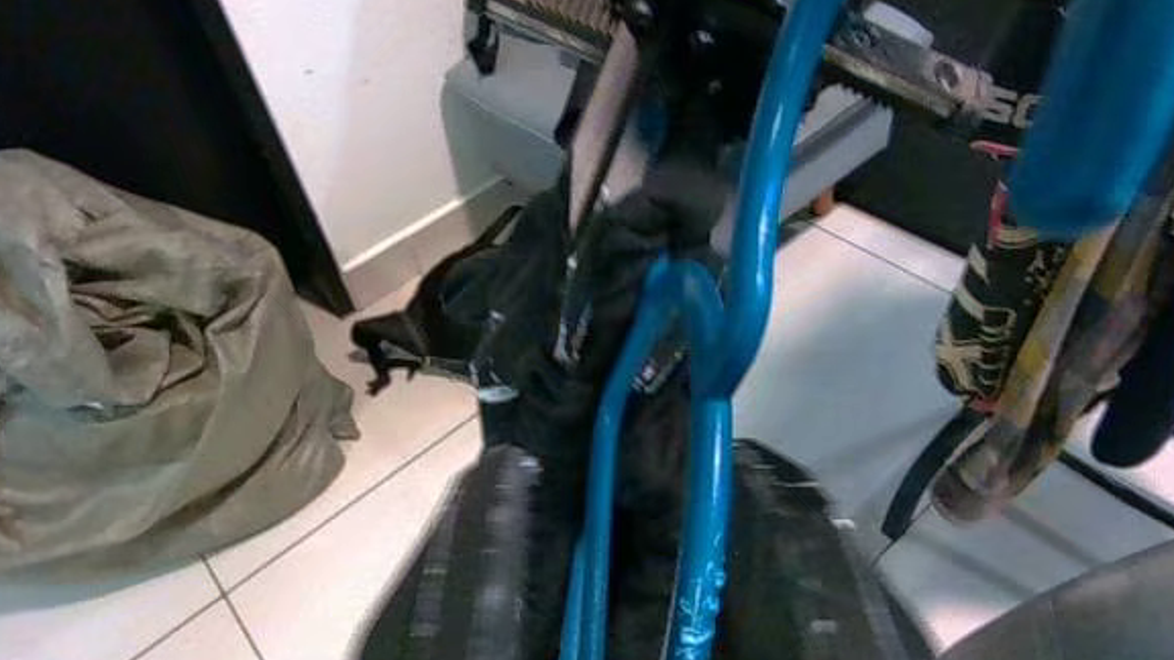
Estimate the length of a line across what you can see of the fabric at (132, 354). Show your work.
Actual span ≈ 45.3 cm
Edge pixels: (132, 198), (132, 565)
Span in pixels = 565 − 198 = 367 px
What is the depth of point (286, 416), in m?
1.081
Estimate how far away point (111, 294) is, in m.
0.924
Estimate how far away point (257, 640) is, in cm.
101.3
